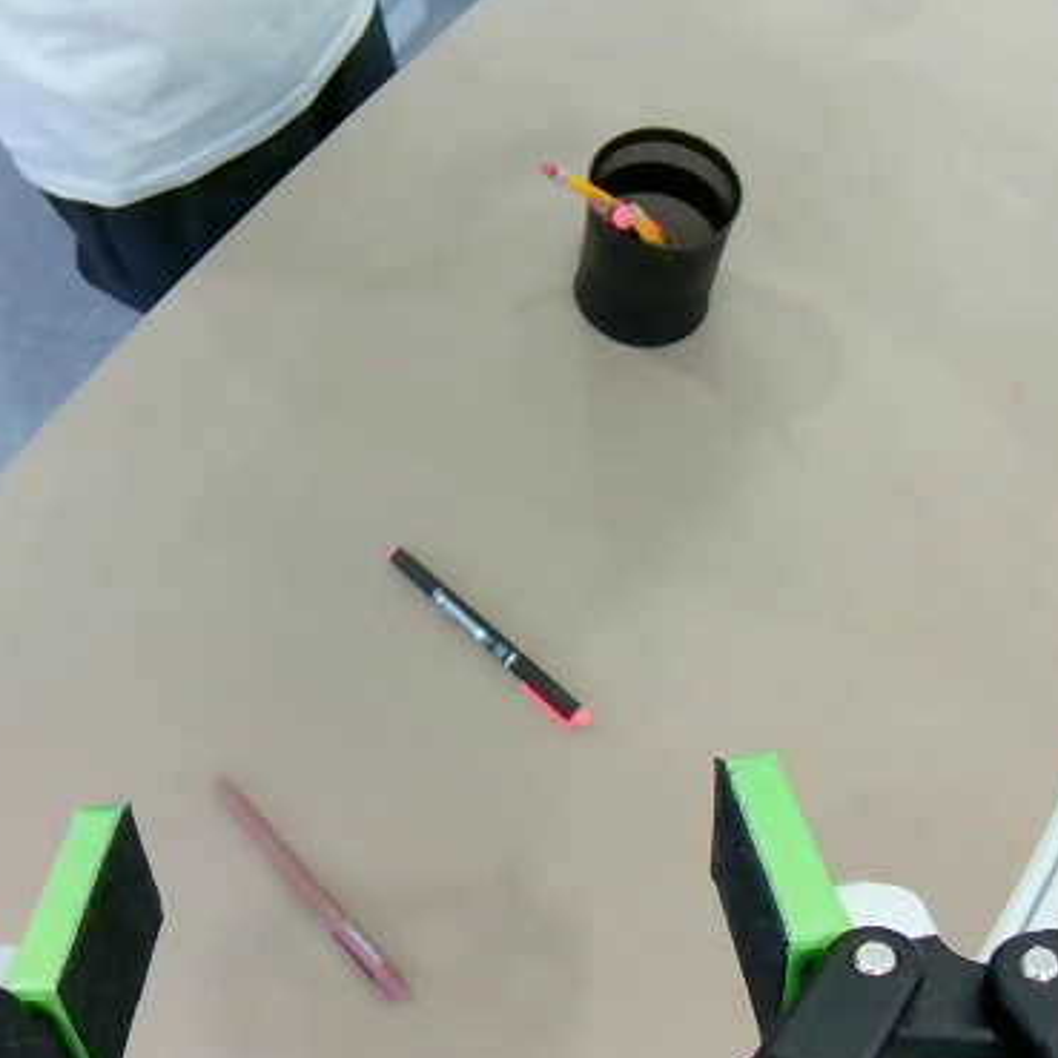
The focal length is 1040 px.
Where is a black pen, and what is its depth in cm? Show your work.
Location: (488, 635)
Endpoints: (396, 550), (584, 727)
Span in pixels = √((584 - 396)² + (727 - 550)²) = 258 px
Real span ≈ 13.5 cm
Distance = focal length × real span / span in pixels = 1040 × 13.5 / 258 = 54.4 cm
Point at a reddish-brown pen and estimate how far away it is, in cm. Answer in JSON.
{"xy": [313, 890], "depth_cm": 49.0}
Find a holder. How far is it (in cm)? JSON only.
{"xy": [649, 299], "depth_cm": 55.3}
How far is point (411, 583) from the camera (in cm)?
55.1
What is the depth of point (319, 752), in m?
0.52
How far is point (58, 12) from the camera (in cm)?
65.3
